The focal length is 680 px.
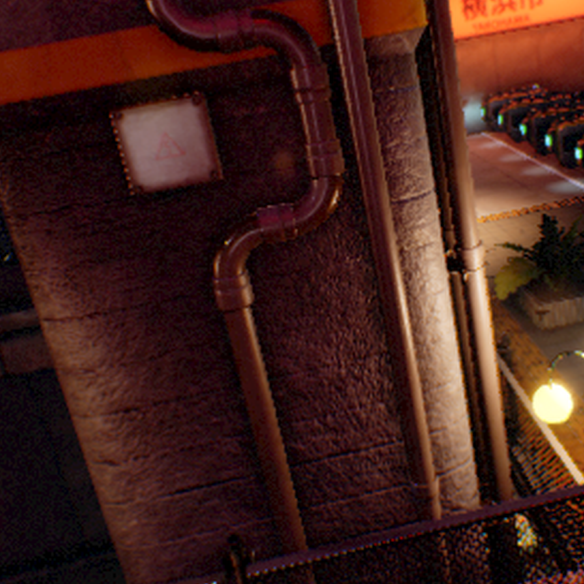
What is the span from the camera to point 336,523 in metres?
5.94

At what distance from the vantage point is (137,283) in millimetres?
5065

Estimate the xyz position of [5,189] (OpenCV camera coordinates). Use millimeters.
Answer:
(-1935, -727, 4850)

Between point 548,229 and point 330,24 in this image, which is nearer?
point 330,24

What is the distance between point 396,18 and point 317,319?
227cm

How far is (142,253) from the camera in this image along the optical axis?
4.98 metres

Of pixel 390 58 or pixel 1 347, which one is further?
pixel 1 347

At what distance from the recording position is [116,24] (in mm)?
4321

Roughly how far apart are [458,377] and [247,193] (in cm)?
232

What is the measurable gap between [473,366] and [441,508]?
120 centimetres

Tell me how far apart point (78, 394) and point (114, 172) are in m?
1.76

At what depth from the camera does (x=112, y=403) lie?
5427 millimetres

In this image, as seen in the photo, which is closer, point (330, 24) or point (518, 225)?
point (330, 24)

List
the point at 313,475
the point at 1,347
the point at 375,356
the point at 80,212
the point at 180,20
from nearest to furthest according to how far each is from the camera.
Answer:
the point at 180,20 < the point at 80,212 < the point at 375,356 < the point at 313,475 < the point at 1,347

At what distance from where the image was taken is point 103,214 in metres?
4.86

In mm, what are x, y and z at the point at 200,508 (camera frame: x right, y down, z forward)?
(-696, 1678, 5814)

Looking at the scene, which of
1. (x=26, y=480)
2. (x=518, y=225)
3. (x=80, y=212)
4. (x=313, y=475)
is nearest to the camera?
(x=80, y=212)

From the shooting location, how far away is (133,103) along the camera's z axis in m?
4.57

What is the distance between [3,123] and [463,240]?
3488 millimetres

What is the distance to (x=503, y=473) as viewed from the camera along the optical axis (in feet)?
20.9

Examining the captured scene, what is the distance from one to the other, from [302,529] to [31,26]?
13.5ft

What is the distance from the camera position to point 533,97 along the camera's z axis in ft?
63.2

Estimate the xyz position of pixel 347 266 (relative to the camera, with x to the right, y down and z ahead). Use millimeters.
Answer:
(428, -206, 5077)
